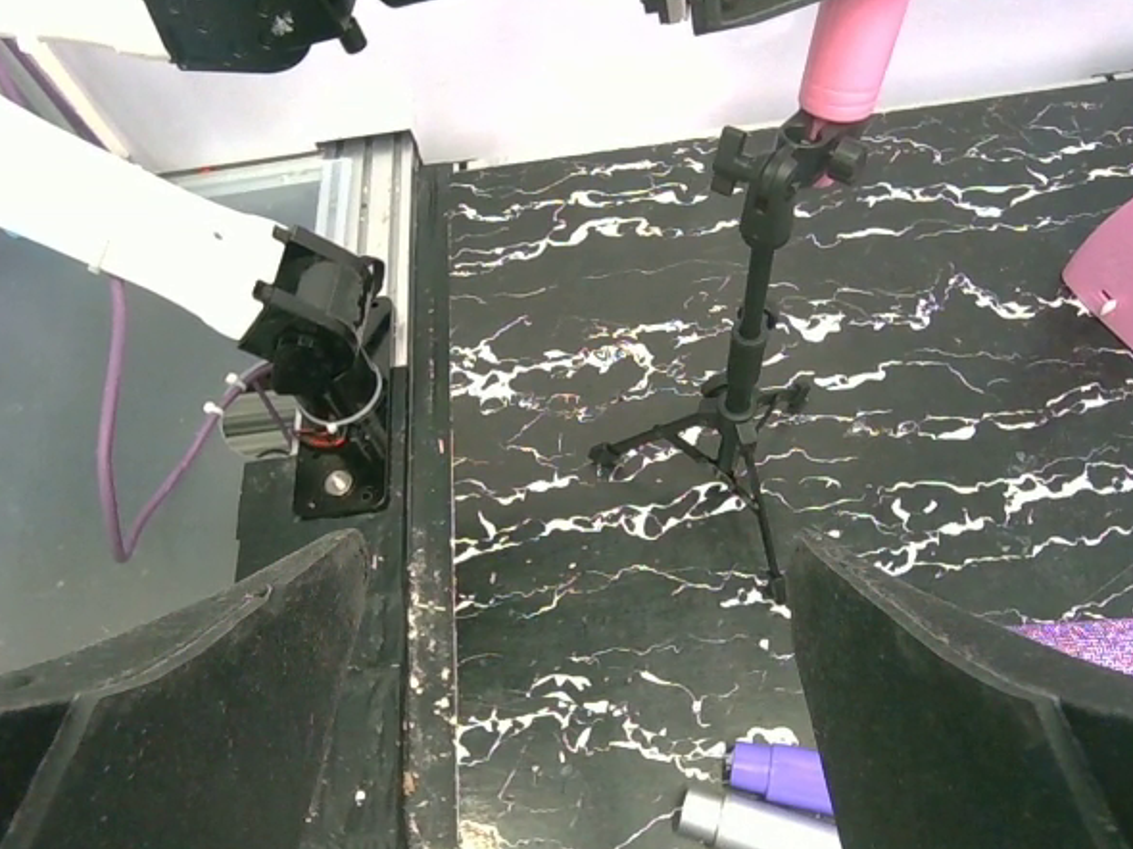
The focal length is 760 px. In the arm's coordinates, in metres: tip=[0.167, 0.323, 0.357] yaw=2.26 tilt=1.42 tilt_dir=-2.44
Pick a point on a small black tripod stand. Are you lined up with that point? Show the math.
Small black tripod stand: pixel (734, 410)
Going straight down, the gripper lands at: (624, 791)
Error right in the image: about 0.074 m
Error up in the image: about 0.193 m
Image right, in the arm's axes = (cos(yaw), sin(yaw)) = (cos(2.26), sin(2.26)) = (-0.636, 0.772)
Image up, in the arm's axes = (-sin(yaw), cos(yaw)) = (-0.772, -0.636)
Move = error right * image right + error up * image up = 0.074 * (-0.636, 0.772) + 0.193 * (-0.772, -0.636) = (-0.196, -0.066) m
Goal = tip + move = (0.167, 0.323) + (-0.196, -0.066) = (-0.029, 0.257) m
Distance to move = sqrt((-0.196)^2 + (-0.066)^2) = 0.207 m
Lined up (within 0.02 m)? 0.207 >= 0.02, so no
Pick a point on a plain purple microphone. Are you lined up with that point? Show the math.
Plain purple microphone: pixel (784, 775)
Going straight down, the gripper lands at: (624, 791)
Error right in the image: about 0.088 m
Error up in the image: about 0.003 m
Image right, in the arm's axes = (cos(yaw), sin(yaw)) = (cos(2.26), sin(2.26)) = (-0.636, 0.772)
Image up, in the arm's axes = (-sin(yaw), cos(yaw)) = (-0.772, -0.636)
Move = error right * image right + error up * image up = 0.088 * (-0.636, 0.772) + 0.003 * (-0.772, -0.636) = (-0.058, 0.066) m
Goal = tip + move = (0.167, 0.323) + (-0.058, 0.066) = (0.109, 0.389) m
Distance to move = sqrt((-0.058)^2 + 0.066^2) = 0.088 m
Lined up (within 0.02 m)? 0.088 >= 0.02, so no
